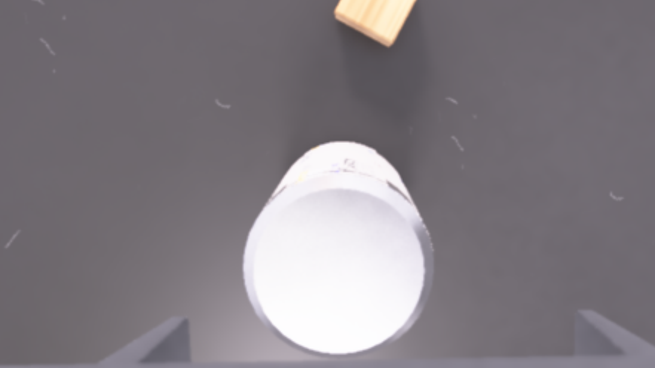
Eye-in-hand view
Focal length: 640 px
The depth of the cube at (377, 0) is 29 cm.
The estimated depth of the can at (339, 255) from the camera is 22 cm.
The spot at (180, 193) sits 34 cm from the camera.
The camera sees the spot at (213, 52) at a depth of 33 cm.
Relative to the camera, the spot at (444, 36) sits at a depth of 33 cm.
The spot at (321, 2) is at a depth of 32 cm.
